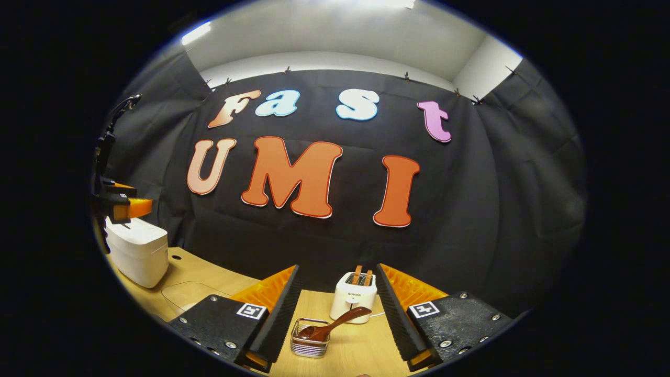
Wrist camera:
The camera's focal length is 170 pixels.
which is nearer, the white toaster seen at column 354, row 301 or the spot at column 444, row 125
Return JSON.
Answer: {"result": "white toaster seen at column 354, row 301"}
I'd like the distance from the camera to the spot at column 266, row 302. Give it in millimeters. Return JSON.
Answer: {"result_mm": 76}
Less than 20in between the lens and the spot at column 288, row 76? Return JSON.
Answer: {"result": false}
